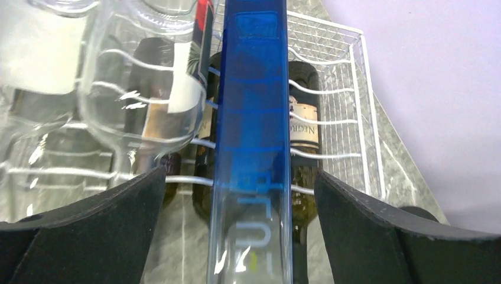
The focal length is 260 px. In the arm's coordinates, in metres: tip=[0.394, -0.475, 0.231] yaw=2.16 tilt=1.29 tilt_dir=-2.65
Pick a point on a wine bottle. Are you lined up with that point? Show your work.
Wine bottle: at (303, 100)
Where the gripper would land if lowered vertically: (201, 208)
Gap right in the picture ≈ 0.114 m
Gap up in the picture ≈ 0.137 m
Picture right, in the arm's axes = (cos(yaw), sin(yaw)) = (cos(2.16), sin(2.16)) = (-0.556, 0.831)
Picture up, in the arm's axes = (-sin(yaw), cos(yaw)) = (-0.831, -0.556)
Move = gap right × picture right + gap up × picture up = 0.114 × (-0.556, 0.831) + 0.137 × (-0.831, -0.556) = (-0.177, 0.019) m
Goal = tip + move = (0.394, -0.475) + (-0.177, 0.019) = (0.217, -0.456) m
Length of the move = √((-0.177)² + 0.019²) = 0.178 m
Lined up (within 0.02 m)? 0.178 ≥ 0.02, so no
